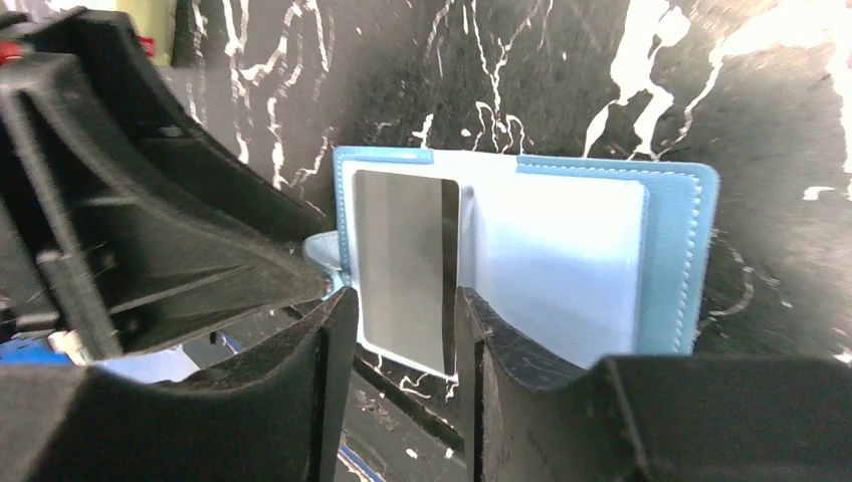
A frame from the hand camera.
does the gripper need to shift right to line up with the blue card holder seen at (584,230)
yes
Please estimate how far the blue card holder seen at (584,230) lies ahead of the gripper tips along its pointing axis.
1.4 cm
